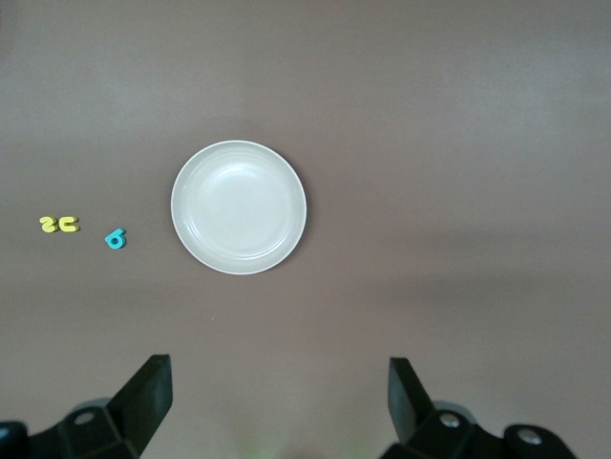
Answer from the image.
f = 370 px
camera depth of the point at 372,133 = 53.9 cm.
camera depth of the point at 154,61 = 51.9 cm.
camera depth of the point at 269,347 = 61.4 cm.
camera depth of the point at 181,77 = 52.4 cm.
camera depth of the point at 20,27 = 51.0 cm.
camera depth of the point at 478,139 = 53.9 cm.
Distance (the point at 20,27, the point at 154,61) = 18.7 cm.
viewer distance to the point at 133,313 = 60.3 cm.
